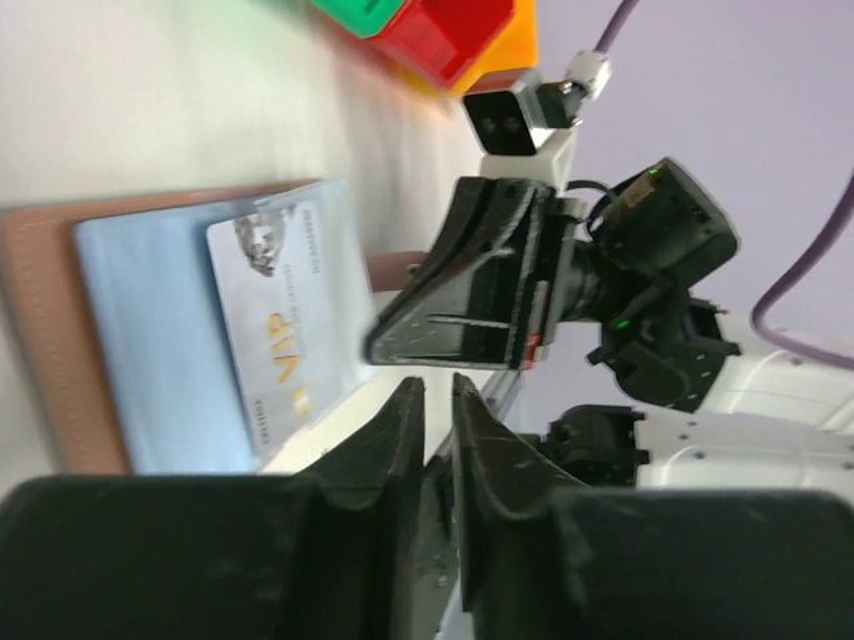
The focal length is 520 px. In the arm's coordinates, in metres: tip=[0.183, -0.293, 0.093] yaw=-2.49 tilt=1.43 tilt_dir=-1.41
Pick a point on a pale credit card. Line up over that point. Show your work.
Pale credit card: pixel (274, 287)
Where the gripper would land: (214, 392)
Error right in the picture ≈ 0.028 m
Error up in the picture ≈ 0.043 m
Picture right, in the arm's axes = (cos(yaw), sin(yaw)) = (cos(-2.49), sin(-2.49)) = (-0.795, -0.606)
Picture up, in the arm's axes = (-sin(yaw), cos(yaw)) = (0.606, -0.795)
Move = error right * picture right + error up * picture up = 0.028 * (-0.795, -0.606) + 0.043 * (0.606, -0.795) = (0.004, -0.051) m
New position = tip + move = (0.183, -0.293) + (0.004, -0.051) = (0.187, -0.344) m
Distance to move = sqrt(0.004^2 + (-0.051)^2) = 0.051 m
Lined up before the move (within 0.02 m)? 0.051 >= 0.02, so no
